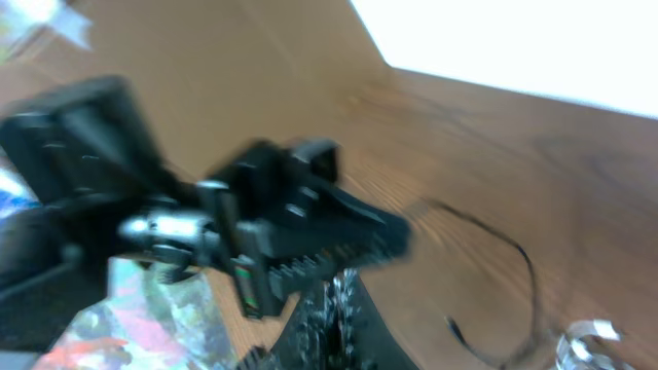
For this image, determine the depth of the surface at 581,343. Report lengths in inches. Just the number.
16.1
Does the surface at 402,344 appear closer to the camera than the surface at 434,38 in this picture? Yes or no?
Yes
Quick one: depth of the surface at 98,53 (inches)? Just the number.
25.3
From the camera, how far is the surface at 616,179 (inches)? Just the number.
19.1
